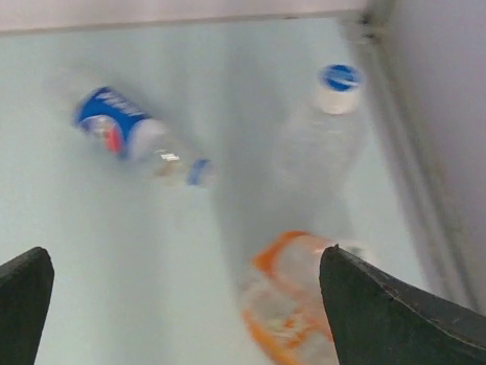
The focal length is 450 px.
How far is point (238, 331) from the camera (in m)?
0.428
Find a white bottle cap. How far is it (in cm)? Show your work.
Location: (338, 88)
Opposite edges: (334, 113), (342, 64)
Apparent size = √((342 − 334)² + (113 − 64)²) = 50 px
Real size ≈ 3.3 cm
Depth = focal length × real size / apparent size = 450 × 3.3 / 50 = 29.7 cm
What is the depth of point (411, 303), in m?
0.092
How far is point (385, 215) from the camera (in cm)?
48.2
